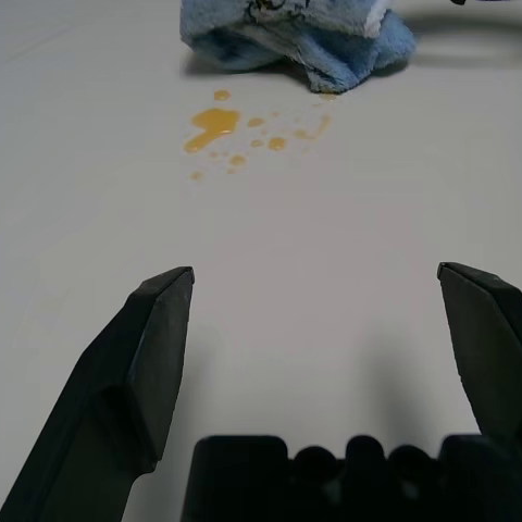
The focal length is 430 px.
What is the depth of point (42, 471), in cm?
6.3
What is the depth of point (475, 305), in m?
0.103
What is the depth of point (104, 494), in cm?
7.8
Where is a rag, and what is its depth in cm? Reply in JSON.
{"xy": [340, 40], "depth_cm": 31.1}
